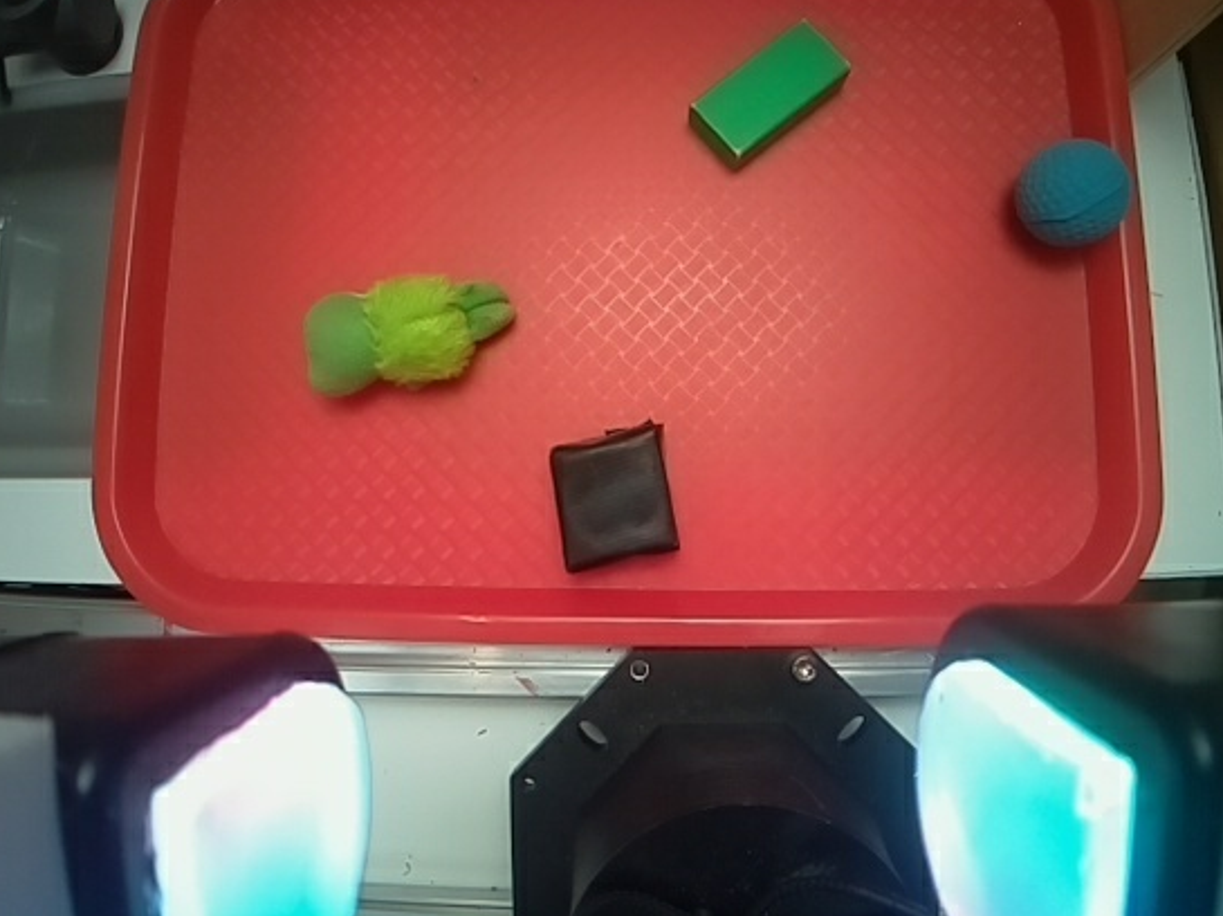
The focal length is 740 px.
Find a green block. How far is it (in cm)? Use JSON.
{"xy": [768, 95], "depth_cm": 30.0}
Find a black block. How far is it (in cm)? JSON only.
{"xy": [611, 492], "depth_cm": 27.8}
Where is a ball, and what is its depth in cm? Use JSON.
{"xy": [1076, 191], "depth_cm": 27.0}
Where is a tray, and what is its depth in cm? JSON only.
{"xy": [878, 447], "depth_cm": 29.5}
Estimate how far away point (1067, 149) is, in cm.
27.5
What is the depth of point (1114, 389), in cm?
28.6
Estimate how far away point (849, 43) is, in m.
0.314
